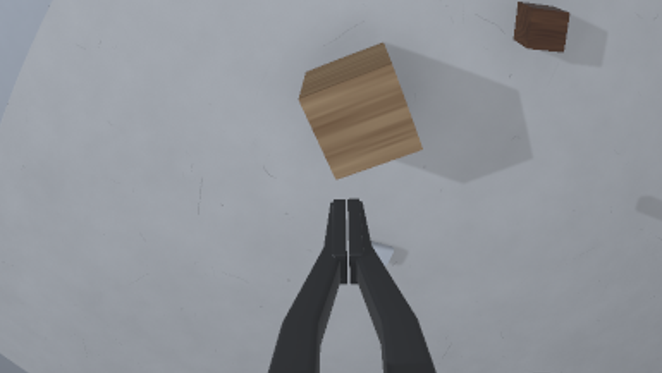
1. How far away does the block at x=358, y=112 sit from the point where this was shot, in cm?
25.5 centimetres
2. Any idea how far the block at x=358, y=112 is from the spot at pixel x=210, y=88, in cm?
11.7 centimetres
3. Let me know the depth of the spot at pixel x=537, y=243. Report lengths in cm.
37.2 centimetres
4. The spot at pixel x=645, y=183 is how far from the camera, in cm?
33.9 centimetres
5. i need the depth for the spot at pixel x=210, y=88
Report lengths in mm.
307 millimetres
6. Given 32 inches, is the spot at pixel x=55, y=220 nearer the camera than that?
Yep
